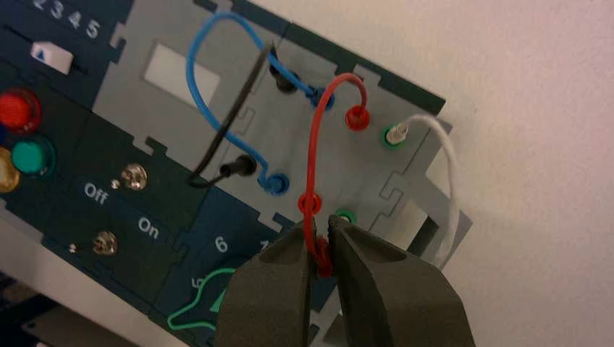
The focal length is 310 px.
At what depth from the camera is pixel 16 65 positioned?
0.713 feet

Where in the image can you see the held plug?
(324, 261)

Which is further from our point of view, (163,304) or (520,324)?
(520,324)

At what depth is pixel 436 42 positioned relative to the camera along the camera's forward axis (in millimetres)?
245

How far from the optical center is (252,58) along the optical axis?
0.187m

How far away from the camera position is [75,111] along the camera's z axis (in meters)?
0.213

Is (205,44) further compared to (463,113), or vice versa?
(463,113)

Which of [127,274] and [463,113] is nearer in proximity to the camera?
[127,274]

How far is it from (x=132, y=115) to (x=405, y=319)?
20.7 cm

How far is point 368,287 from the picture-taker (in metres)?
0.080

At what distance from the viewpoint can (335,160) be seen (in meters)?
0.184

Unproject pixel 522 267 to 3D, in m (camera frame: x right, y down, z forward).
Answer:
(0.176, 0.078, 0.248)

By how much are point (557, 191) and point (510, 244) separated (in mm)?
55

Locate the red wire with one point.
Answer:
(311, 155)

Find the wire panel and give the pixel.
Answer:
(279,126)

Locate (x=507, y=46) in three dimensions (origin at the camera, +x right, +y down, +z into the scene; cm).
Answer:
(15.7, -9.7, 23.6)

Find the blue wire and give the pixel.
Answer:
[192,82]

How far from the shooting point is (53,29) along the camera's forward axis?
0.687 feet

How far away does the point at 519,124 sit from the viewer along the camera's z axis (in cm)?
24.0

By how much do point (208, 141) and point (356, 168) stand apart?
0.312 ft

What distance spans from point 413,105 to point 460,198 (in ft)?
0.392
